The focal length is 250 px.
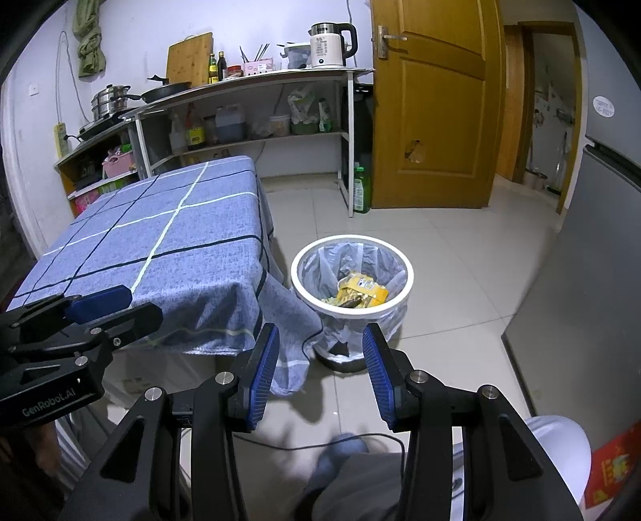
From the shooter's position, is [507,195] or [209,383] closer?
[209,383]

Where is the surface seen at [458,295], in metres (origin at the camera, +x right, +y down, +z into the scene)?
(0.484, 0.093, 0.757)

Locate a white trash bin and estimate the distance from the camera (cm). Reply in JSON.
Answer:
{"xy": [351, 239], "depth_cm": 56.9}

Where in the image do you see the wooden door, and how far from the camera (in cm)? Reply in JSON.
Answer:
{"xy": [433, 104], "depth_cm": 92.3}

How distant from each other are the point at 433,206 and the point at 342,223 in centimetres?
57.4

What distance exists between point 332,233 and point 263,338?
1.009 metres

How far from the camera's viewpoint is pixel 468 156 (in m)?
1.098

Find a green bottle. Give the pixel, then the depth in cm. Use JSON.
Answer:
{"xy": [361, 188], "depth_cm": 115.3}

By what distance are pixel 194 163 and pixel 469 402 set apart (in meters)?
1.619

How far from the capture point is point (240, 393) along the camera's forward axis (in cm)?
7.2

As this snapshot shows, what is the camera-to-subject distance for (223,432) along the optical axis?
0.053 meters

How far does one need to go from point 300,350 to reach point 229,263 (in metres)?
0.170

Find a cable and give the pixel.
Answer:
[361, 435]

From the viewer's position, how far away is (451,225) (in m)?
1.135

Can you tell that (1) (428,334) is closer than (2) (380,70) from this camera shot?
Yes

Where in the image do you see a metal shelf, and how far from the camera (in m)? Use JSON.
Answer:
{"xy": [257, 78], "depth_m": 0.788}

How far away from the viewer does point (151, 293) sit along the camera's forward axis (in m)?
0.214

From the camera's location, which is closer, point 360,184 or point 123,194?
point 123,194

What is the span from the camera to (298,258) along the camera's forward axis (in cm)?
51.3

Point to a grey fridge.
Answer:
[593,281]

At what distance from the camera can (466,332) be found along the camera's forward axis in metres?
0.633

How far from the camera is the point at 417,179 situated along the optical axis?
1.179 m

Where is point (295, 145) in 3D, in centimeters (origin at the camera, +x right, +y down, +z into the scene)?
(-15.0, -75.8, 137.5)
